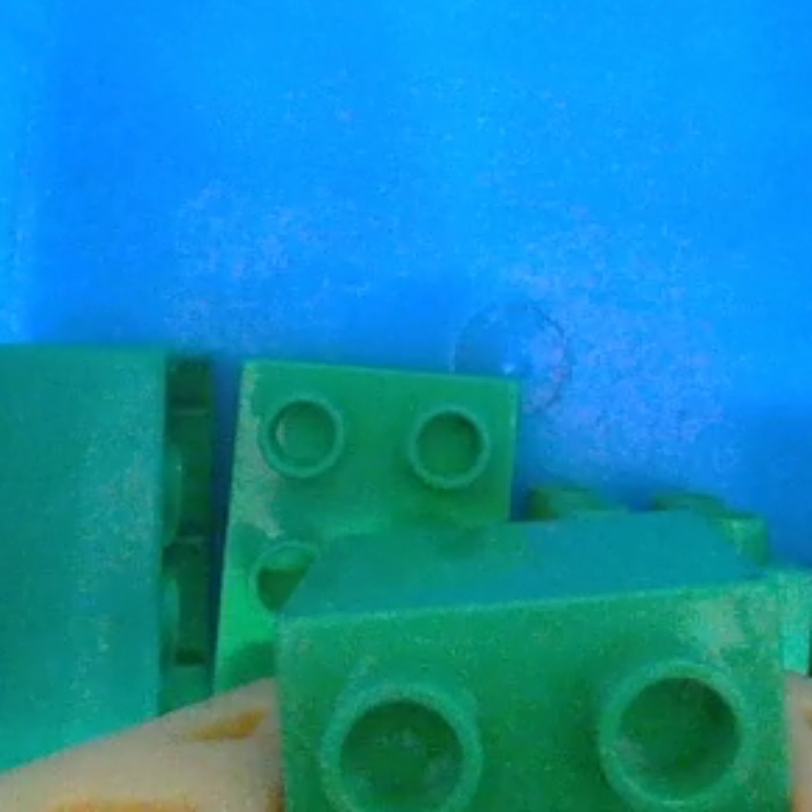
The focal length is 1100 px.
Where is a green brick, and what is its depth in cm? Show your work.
Pixel: (534, 712)
Opposite edges: (282, 733), (781, 709)
Size in the image = sqrt((781 - 282)^2 + (733 - 709)^2) = 500 px
Actual size: about 3.2 cm
Distance from the camera = focal length * actual size / size in the image = 1100 * 3.2 / 500 = 7.0 cm
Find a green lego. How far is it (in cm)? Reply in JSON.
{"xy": [73, 573], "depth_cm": 10.9}
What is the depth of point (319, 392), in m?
0.122
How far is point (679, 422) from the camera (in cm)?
14.8
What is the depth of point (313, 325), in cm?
14.4
